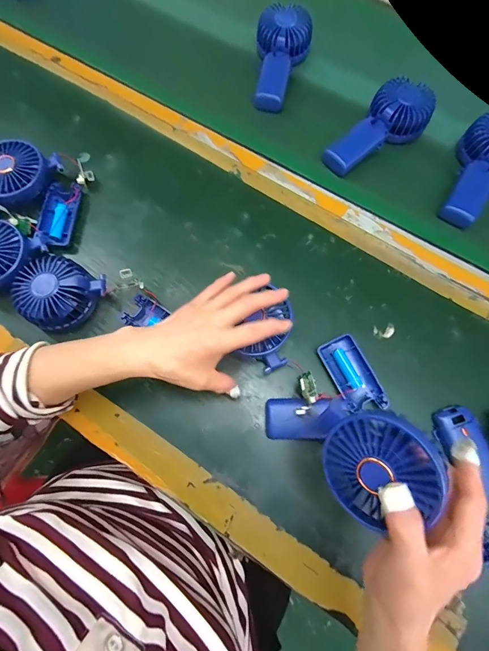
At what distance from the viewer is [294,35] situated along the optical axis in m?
0.51

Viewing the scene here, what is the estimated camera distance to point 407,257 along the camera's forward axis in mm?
425

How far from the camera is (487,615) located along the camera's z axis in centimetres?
36.0

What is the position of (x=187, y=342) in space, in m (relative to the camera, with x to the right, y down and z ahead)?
(-0.053, 0.015, 0.298)

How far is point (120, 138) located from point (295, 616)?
1317 mm

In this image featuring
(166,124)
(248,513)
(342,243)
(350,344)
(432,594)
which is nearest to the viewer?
(432,594)

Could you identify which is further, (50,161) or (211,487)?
(50,161)

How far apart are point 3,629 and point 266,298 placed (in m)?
0.29

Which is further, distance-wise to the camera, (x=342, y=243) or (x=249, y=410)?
(x=342, y=243)

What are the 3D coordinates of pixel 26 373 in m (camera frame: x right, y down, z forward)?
(-0.194, 0.043, 0.289)

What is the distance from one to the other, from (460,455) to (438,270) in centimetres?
26.3

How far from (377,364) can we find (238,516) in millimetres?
233

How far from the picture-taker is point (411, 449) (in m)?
0.26

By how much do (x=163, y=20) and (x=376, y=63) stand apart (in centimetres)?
50.7

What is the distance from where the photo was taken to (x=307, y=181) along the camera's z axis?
1.547 feet

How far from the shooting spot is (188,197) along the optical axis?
0.45m

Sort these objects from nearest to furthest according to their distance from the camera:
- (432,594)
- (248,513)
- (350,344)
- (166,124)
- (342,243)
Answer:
(432,594) < (248,513) < (350,344) < (342,243) < (166,124)

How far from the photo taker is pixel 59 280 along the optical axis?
1.218ft

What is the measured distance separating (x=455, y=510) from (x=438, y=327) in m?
0.24

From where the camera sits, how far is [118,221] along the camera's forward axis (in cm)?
45.2

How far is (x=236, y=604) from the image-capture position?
1.209 feet

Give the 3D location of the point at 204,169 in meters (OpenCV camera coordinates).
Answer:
(-0.058, -0.223, 0.462)
